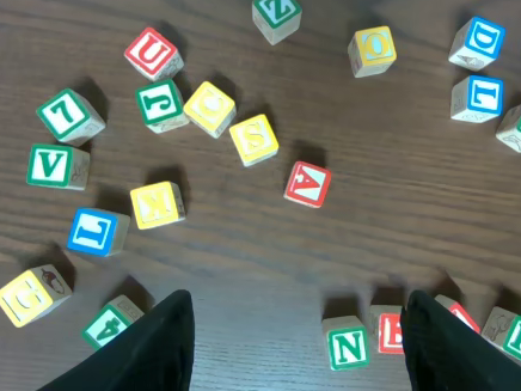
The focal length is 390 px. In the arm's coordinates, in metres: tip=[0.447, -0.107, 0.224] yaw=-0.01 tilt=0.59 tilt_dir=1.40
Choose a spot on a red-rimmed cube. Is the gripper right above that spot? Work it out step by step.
Red-rimmed cube: pixel (153, 56)
Going straight down, the gripper lands at: (263, 252)
Error right in the picture: about -0.089 m
Error up in the picture: about 0.149 m
Picture right, in the arm's axes = (cos(yaw), sin(yaw)) = (cos(-0.01), sin(-0.01)) = (1.000, -0.010)
Picture up, in the arm's axes = (-sin(yaw), cos(yaw)) = (0.010, 1.000)
Move = error right * picture right + error up * picture up = -0.089 * (1.000, -0.010) + 0.149 * (0.010, 1.000) = (-0.088, 0.150) m
Goal = tip + move = (0.447, -0.107) + (-0.088, 0.150) = (0.359, 0.043) m
Distance to move = sqrt((-0.088)^2 + 0.150^2) = 0.174 m
Lined up (within 0.02 m)? 0.174 >= 0.02, so no
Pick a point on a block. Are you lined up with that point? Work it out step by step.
Block: pixel (34, 294)
Going straight down, the gripper lands at: (263, 252)
Error right in the picture: about -0.164 m
Error up in the picture: about -0.030 m
Picture right, in the arm's axes = (cos(yaw), sin(yaw)) = (cos(-0.01), sin(-0.01)) = (1.000, -0.010)
Picture up, in the arm's axes = (-sin(yaw), cos(yaw)) = (0.010, 1.000)
Move = error right * picture right + error up * picture up = -0.164 * (1.000, -0.010) + (-0.030) * (0.010, 1.000) = (-0.164, -0.028) m
Goal = tip + move = (0.447, -0.107) + (-0.164, -0.028) = (0.283, -0.135) m
Distance to move = sqrt((-0.164)^2 + (-0.028)^2) = 0.166 m
Lined up (within 0.02 m)? 0.166 >= 0.02, so no
